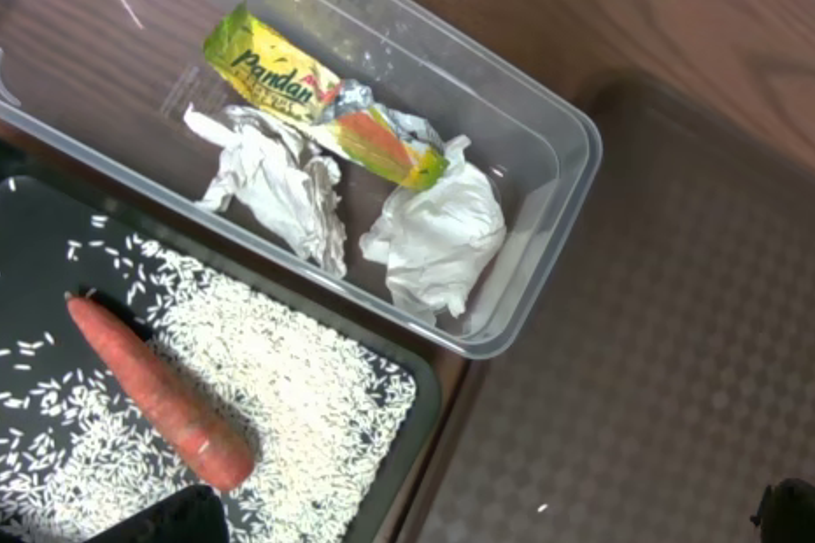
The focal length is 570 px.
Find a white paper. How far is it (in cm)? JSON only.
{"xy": [277, 174], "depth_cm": 29.7}
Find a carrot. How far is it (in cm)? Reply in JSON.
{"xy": [191, 426], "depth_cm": 29.2}
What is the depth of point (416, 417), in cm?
34.3
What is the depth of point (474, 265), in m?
0.337
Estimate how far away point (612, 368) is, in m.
0.379
